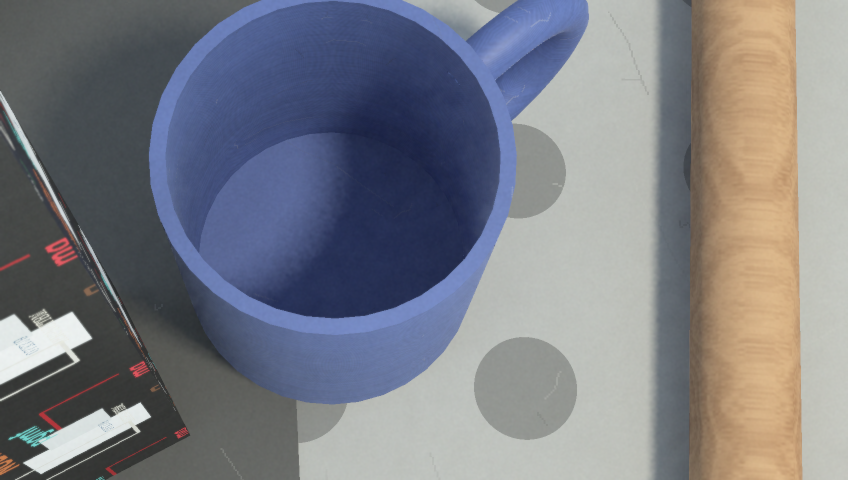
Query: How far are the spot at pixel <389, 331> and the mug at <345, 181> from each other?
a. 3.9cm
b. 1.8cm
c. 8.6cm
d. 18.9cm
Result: c
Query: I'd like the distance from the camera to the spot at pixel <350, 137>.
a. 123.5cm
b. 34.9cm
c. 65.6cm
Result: b
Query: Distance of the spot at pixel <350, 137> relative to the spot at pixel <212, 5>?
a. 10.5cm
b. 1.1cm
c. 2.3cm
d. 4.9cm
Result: d
